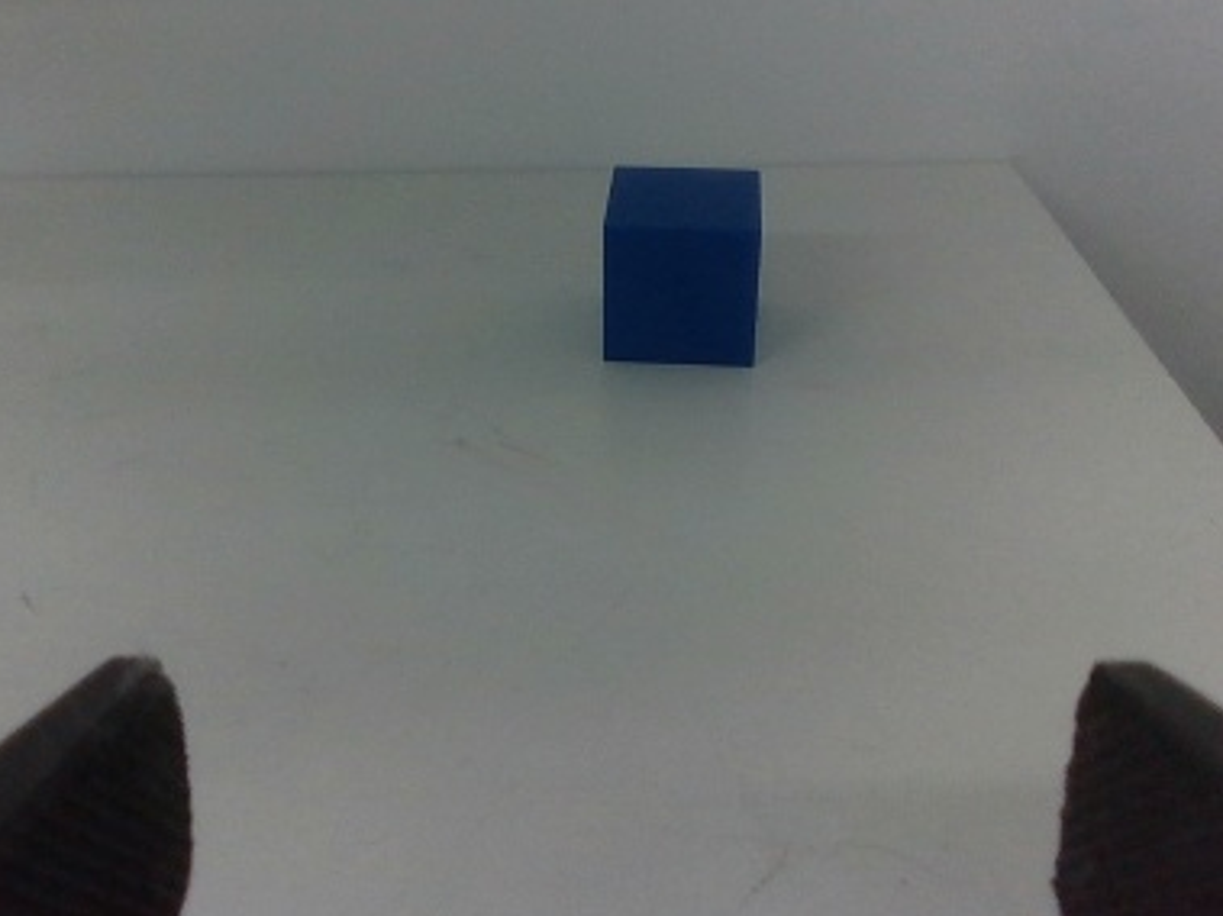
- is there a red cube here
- No
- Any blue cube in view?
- Yes
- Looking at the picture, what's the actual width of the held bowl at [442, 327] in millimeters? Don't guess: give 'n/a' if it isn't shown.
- n/a
